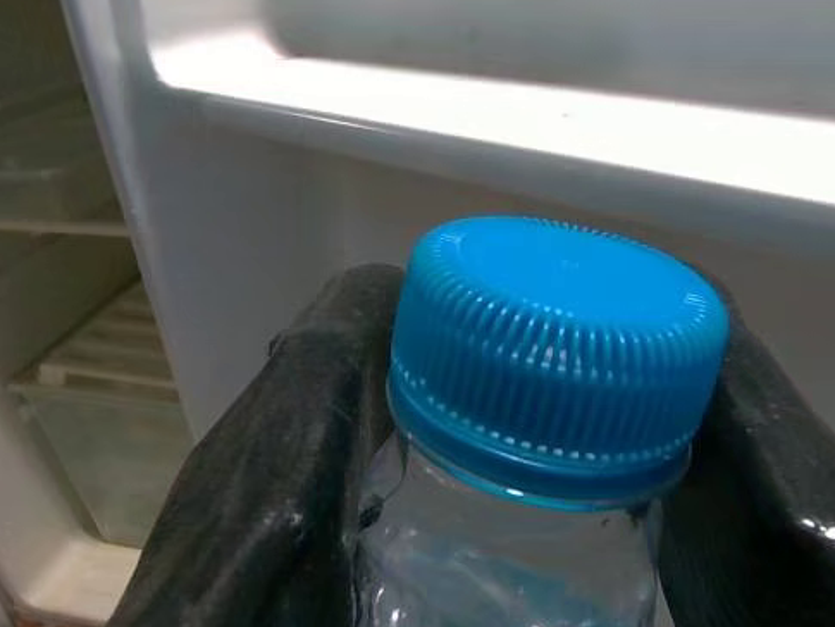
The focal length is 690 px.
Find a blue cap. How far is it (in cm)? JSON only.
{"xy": [560, 347], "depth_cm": 5.8}
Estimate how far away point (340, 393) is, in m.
0.062
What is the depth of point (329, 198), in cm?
27.6
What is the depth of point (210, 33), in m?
0.236
